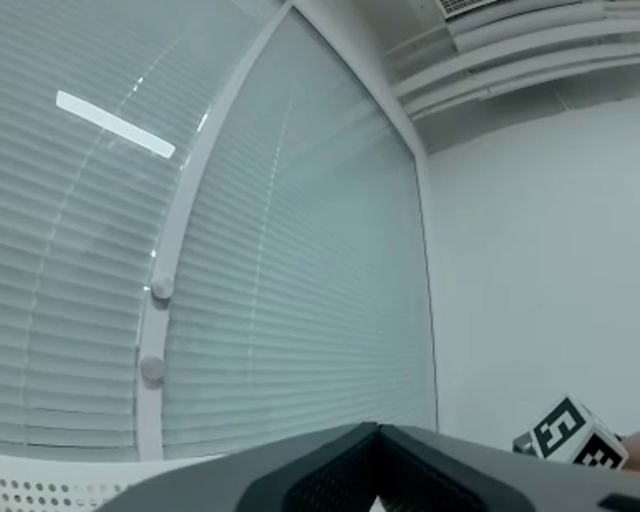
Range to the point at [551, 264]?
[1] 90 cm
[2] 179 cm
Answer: [1] 90 cm
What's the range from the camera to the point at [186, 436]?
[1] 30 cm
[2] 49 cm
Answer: [1] 30 cm
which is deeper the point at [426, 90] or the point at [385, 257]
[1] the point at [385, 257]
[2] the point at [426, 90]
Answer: [2] the point at [426, 90]
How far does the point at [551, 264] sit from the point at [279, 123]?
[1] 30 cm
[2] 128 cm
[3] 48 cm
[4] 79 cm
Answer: [2] 128 cm
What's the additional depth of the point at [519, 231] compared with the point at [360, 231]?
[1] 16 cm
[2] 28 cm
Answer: [2] 28 cm
